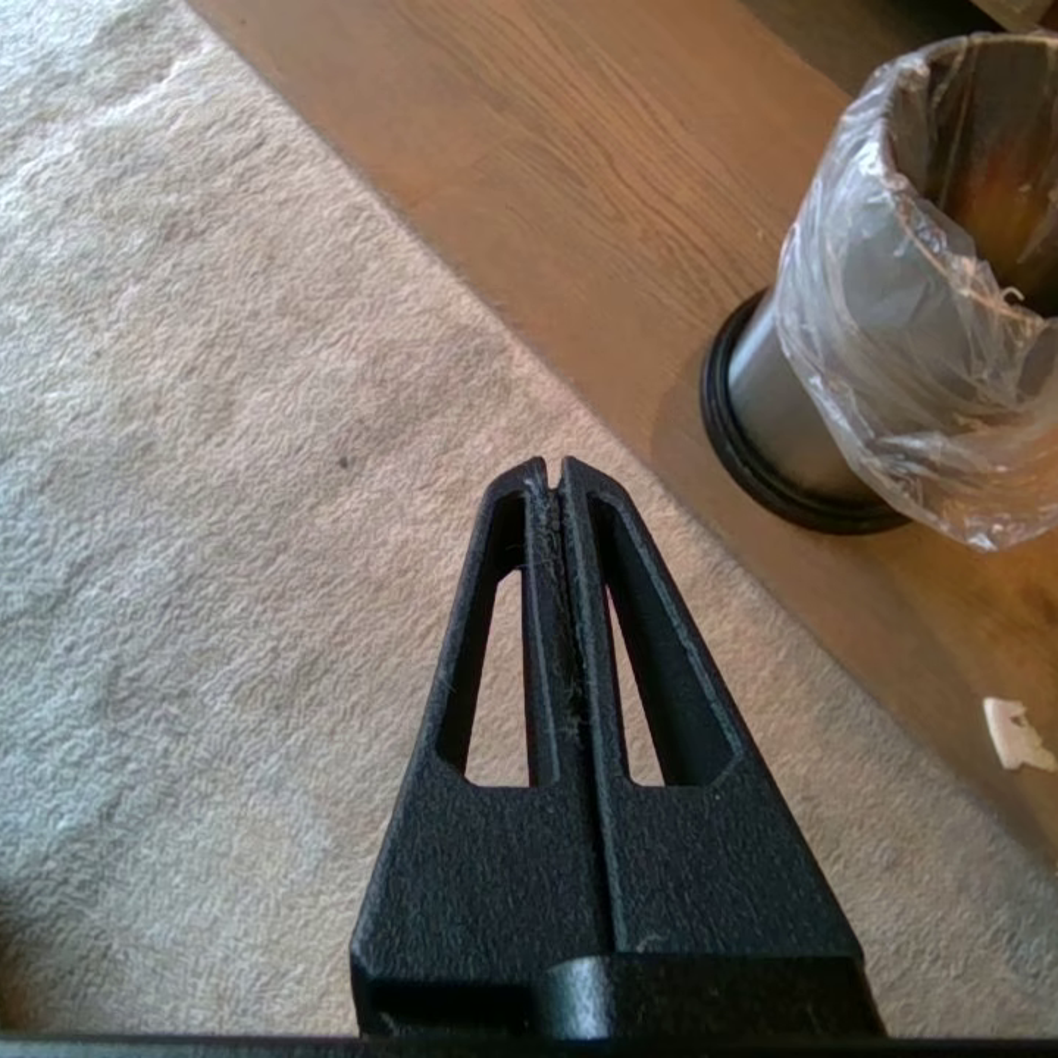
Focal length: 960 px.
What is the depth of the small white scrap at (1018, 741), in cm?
71.4
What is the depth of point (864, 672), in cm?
75.7
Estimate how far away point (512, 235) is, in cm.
87.5
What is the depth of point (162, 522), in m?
0.771
